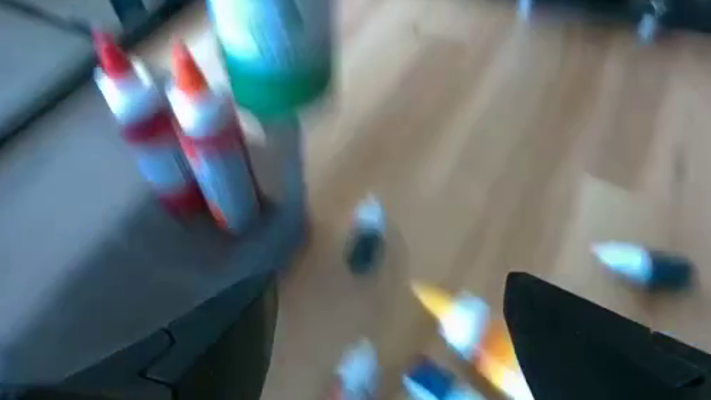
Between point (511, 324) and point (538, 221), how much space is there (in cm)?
21.3

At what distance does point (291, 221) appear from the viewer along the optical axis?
0.283m

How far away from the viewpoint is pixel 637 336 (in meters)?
0.072

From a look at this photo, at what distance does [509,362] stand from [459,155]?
0.162 meters

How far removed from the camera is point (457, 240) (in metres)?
0.293

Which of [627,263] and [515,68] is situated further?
[515,68]

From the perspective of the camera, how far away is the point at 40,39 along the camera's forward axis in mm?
2088

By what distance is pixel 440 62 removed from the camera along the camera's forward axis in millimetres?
409

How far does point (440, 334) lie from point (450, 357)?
14 millimetres

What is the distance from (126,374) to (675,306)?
28.9cm

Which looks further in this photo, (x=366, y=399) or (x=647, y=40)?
(x=647, y=40)

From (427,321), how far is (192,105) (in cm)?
17.1

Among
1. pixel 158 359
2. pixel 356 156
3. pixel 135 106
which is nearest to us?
pixel 158 359

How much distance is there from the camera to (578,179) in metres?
0.317

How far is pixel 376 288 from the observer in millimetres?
276

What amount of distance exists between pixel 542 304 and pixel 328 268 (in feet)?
0.679

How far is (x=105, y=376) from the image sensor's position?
6.0 centimetres

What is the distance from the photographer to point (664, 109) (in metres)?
0.355

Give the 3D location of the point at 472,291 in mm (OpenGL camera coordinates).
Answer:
(68, -54, -270)

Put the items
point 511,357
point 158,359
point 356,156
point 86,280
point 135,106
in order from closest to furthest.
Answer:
point 158,359 < point 511,357 < point 135,106 < point 86,280 < point 356,156

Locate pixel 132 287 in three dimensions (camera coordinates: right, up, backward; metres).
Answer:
(-0.137, -0.054, -0.283)

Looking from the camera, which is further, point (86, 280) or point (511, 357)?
point (86, 280)

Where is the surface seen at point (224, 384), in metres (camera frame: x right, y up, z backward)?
(-0.022, -0.030, -0.075)
